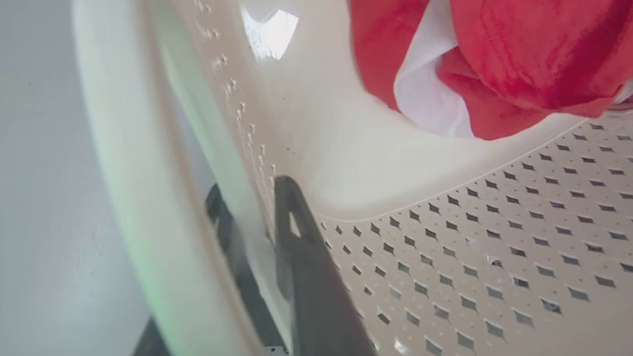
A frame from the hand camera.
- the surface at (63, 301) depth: 17.6 in
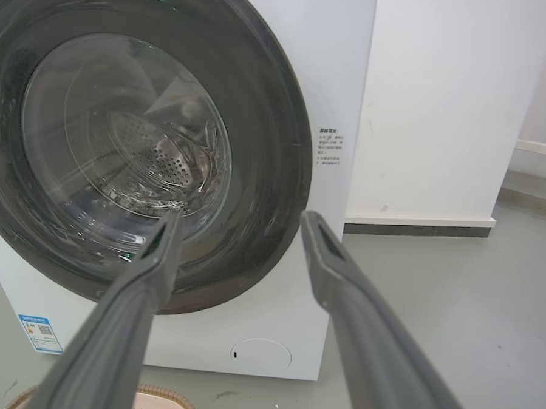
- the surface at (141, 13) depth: 11.8 in
